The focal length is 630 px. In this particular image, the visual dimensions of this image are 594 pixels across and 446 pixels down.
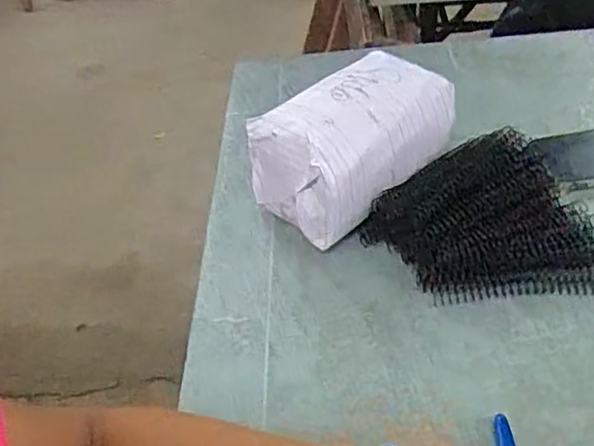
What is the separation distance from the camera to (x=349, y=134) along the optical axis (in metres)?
0.547

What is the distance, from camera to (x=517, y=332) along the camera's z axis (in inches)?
19.74

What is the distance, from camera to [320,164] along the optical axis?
522 millimetres

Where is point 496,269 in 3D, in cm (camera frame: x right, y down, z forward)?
(16.6, 3.9, 53.4)

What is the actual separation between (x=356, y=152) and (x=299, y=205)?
0.070 m

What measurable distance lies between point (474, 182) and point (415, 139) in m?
0.064

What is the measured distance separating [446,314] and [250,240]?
199 millimetres

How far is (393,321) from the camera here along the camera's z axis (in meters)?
0.519

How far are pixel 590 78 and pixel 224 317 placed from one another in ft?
1.802

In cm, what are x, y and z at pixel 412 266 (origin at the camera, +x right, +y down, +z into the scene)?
(10.0, 3.7, 54.9)

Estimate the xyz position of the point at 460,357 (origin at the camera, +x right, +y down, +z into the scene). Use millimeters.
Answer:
(125, 102, 488)

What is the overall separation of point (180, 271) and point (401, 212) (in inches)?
57.38

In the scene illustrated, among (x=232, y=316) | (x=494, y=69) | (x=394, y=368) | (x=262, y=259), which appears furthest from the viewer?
(x=494, y=69)

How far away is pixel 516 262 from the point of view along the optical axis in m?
0.538

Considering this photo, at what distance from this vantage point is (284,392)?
470 millimetres

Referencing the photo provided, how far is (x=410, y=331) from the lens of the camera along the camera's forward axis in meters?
0.510

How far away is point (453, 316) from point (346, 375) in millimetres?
105

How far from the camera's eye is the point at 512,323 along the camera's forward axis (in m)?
0.509

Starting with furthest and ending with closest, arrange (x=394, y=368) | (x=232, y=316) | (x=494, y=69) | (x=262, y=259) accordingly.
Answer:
(x=494, y=69)
(x=262, y=259)
(x=232, y=316)
(x=394, y=368)

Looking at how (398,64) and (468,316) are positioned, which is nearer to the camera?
(468,316)

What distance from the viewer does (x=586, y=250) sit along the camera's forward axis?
21.38 inches

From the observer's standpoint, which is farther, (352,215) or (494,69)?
(494,69)
